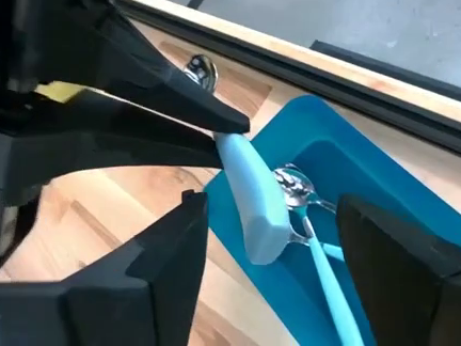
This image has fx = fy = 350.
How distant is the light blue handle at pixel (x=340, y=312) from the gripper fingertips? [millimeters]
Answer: around 182mm
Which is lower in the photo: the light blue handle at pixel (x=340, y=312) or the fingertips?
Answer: the light blue handle at pixel (x=340, y=312)
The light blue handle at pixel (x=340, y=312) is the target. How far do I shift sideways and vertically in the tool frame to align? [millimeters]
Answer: 57mm right, then 142mm down
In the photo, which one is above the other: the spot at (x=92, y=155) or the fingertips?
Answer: the spot at (x=92, y=155)
